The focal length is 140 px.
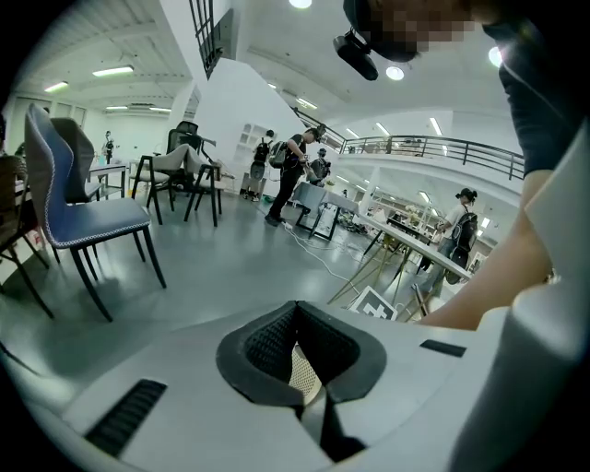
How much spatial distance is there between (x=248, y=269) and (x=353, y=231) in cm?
399.2

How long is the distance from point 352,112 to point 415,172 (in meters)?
5.539

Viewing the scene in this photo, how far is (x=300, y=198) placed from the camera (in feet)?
7.727

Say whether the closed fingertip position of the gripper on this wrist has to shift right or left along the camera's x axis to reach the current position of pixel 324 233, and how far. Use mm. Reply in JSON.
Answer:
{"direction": "right", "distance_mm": 583}

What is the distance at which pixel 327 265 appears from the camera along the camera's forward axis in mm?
1626

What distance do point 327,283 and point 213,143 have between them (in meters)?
3.320

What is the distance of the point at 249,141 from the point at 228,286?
4.072m

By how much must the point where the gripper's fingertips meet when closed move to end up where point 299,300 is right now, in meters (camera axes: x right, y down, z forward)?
(0.019, 0.438, 0.852)

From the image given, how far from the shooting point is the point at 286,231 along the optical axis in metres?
2.222

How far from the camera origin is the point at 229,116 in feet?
9.745

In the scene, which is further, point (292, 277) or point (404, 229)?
point (404, 229)

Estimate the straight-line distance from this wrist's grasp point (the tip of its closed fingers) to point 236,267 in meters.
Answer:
1.078

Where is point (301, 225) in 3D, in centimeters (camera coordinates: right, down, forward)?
(12.3, -15.0, 266.5)

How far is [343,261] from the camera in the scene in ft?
6.197

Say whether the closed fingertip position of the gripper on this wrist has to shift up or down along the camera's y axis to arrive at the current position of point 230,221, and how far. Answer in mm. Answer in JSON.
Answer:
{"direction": "up", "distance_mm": 212}

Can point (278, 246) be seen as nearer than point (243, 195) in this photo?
Yes

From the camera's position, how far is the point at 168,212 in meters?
1.402

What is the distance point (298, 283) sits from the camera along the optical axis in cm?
113.4

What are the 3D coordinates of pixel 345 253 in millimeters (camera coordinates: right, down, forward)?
(810, 340, 2185)

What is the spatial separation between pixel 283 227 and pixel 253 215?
59.5 cm

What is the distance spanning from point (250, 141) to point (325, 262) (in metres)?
3.878

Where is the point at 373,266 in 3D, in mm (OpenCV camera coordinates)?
(1278, 552, 2072)

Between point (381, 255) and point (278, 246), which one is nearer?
point (278, 246)

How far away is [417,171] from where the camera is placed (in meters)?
3.433

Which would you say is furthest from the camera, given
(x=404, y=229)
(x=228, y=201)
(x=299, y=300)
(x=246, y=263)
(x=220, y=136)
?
(x=220, y=136)

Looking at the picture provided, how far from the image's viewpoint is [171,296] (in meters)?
0.597

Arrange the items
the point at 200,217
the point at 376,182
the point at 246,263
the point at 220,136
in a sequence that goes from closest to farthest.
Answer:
the point at 246,263, the point at 200,217, the point at 220,136, the point at 376,182
